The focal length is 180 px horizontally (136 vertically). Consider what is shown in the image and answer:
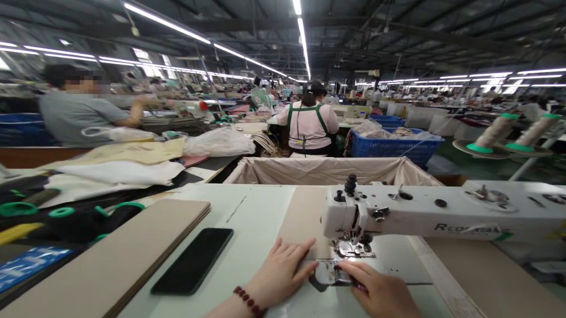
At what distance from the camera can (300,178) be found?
1.02 metres

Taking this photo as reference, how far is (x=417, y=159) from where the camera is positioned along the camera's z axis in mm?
1322

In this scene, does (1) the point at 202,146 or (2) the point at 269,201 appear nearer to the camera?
(2) the point at 269,201

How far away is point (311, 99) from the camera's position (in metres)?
1.31

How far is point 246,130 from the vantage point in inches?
63.77

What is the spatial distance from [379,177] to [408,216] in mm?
888

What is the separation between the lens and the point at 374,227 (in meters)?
0.26

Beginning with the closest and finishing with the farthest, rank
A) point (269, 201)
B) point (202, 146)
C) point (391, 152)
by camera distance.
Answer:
point (269, 201), point (202, 146), point (391, 152)

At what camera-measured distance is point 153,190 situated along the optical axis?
76.5 cm

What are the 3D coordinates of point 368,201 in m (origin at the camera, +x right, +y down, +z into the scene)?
(0.135, 0.092, 0.256)

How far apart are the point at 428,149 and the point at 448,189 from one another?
131.6cm

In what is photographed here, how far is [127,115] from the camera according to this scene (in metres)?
1.68

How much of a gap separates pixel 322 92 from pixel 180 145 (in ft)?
3.49

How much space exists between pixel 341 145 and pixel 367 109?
0.55 meters

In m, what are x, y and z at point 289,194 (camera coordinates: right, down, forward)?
(0.025, 0.161, 0.597)

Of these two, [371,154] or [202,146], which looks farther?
[371,154]

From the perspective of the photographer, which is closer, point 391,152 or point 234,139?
point 234,139

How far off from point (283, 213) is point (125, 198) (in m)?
0.59

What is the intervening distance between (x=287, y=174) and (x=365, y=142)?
0.74 metres

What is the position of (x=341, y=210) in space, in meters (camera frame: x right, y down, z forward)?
(0.091, 0.107, 0.259)

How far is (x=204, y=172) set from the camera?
89.4 cm

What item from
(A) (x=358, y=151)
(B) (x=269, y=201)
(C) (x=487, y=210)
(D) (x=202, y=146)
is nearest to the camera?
(C) (x=487, y=210)

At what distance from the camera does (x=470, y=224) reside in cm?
21.5
